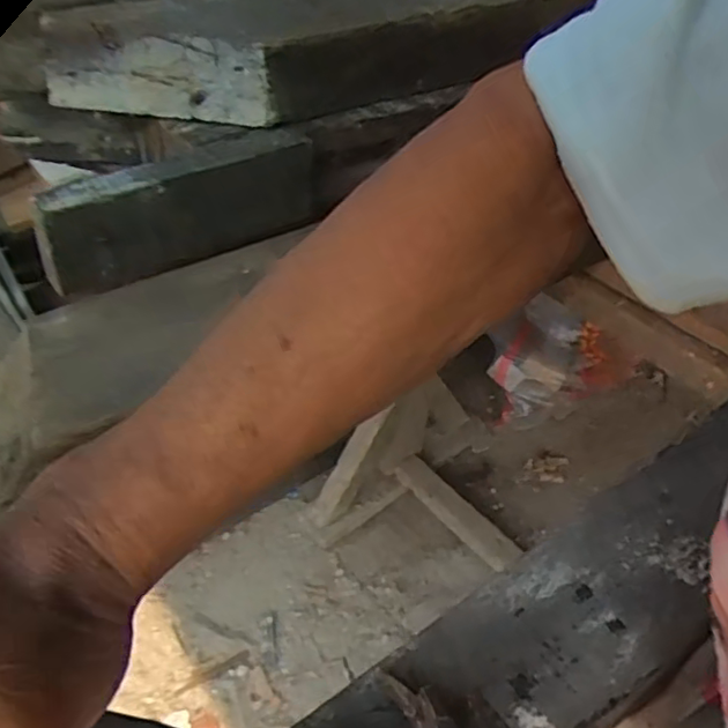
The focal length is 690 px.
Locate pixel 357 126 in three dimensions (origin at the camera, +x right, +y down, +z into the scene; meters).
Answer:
(-0.006, -0.237, 0.689)

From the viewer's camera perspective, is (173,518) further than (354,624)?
No

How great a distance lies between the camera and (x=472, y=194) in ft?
0.82

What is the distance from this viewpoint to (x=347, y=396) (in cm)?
25.0

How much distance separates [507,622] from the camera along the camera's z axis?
1.096 feet

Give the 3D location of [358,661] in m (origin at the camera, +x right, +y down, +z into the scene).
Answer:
(-0.010, 0.545, 1.266)

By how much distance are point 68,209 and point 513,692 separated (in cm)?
45.8

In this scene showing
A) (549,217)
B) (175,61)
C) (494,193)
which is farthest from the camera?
(175,61)

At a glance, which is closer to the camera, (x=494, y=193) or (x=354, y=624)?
(x=494, y=193)

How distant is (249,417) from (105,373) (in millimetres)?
344

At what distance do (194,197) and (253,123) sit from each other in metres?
0.11

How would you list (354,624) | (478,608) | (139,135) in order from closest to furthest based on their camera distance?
(478,608) < (139,135) < (354,624)

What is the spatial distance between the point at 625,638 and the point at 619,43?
0.858 feet

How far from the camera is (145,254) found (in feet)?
1.98

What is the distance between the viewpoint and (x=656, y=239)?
23.9cm

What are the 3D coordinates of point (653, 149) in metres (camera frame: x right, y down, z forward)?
(0.092, -0.068, 0.220)

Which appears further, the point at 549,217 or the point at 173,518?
the point at 549,217

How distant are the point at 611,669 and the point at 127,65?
2.000ft

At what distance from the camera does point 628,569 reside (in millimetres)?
358

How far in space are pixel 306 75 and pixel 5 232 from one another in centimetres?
95.5

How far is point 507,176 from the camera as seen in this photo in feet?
0.83

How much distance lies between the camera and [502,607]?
1.113 feet

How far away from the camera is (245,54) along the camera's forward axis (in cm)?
61.2
